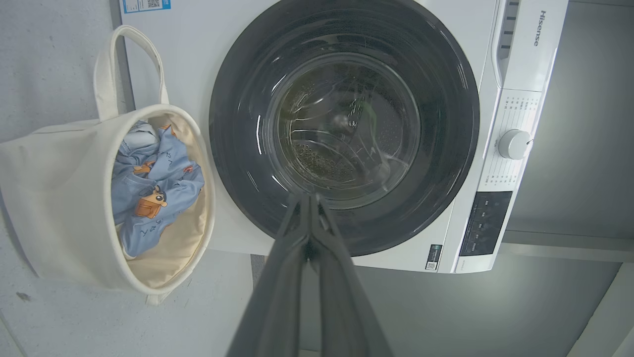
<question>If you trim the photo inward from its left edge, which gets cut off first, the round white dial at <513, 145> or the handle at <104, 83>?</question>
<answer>the handle</answer>
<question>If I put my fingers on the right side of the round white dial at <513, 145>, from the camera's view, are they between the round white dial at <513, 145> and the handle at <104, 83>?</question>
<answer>no</answer>
